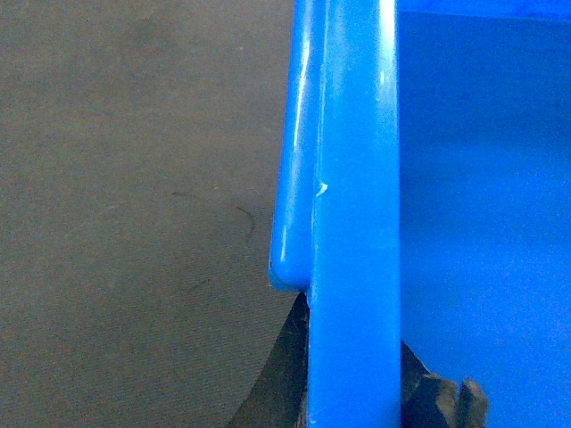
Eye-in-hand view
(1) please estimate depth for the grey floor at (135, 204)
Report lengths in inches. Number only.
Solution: 14.1
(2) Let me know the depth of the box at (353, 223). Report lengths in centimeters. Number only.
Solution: 6.4
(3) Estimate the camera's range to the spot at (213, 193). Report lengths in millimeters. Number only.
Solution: 370
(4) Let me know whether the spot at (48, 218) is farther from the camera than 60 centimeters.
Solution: No
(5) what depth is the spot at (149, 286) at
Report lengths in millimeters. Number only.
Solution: 307
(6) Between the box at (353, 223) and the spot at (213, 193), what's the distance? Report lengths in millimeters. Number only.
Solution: 322
